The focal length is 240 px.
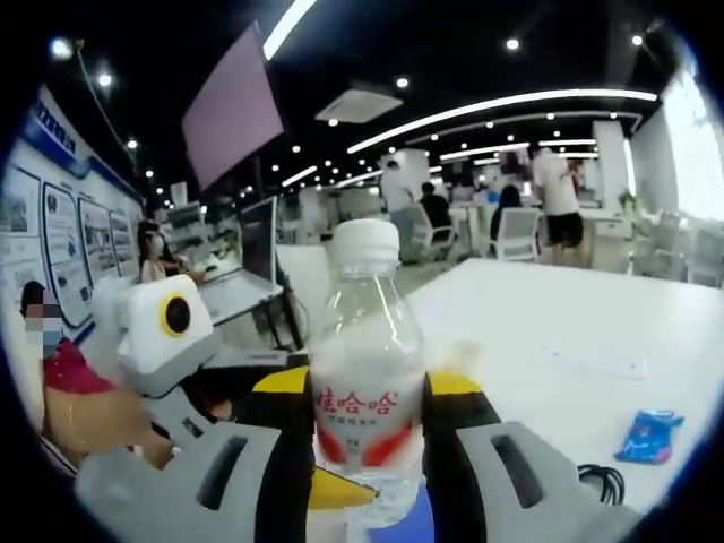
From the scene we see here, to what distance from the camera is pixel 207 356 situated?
13.7cm

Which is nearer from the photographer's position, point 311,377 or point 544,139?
point 311,377

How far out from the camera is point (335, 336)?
90 mm

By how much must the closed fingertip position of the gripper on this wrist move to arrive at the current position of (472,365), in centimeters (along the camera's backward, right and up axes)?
(-18.1, 14.4, -9.1)

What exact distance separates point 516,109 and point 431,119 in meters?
1.921

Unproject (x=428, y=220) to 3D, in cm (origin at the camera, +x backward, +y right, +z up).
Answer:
(-272.6, 72.0, 55.4)

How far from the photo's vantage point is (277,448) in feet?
0.167

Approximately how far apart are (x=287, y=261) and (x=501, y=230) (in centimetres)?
189.8

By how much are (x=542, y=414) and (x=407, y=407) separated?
33.5 centimetres

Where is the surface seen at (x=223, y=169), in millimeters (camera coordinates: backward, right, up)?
(-588, -434, 296)

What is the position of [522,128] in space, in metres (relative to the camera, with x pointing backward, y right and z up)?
(-4.157, 3.728, 3.338)

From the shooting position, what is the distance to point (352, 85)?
7.341 feet

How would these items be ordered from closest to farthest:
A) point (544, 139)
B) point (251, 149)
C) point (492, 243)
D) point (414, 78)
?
1. point (251, 149)
2. point (492, 243)
3. point (414, 78)
4. point (544, 139)

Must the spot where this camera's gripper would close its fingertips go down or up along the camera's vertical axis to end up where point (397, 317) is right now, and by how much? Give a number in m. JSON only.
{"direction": "up", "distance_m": 0.036}

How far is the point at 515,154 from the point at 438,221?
1.414 meters

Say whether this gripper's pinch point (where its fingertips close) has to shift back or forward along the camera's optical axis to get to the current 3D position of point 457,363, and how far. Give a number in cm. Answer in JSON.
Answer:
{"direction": "forward", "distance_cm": 19.5}

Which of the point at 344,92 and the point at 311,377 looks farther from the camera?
the point at 344,92

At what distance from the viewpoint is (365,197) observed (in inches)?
206.69

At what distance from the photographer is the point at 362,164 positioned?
509.2 centimetres

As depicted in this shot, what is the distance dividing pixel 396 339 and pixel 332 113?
11.428 feet

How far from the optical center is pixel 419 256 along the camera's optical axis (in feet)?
10.732

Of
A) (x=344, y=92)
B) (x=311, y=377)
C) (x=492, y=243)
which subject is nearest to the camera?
(x=311, y=377)

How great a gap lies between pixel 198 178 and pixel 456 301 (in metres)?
1.019

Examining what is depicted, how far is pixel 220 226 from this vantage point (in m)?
3.940

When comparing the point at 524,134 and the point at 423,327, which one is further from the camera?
the point at 524,134

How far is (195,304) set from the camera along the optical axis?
13.1 cm

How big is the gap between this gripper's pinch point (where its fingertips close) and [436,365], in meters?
0.351
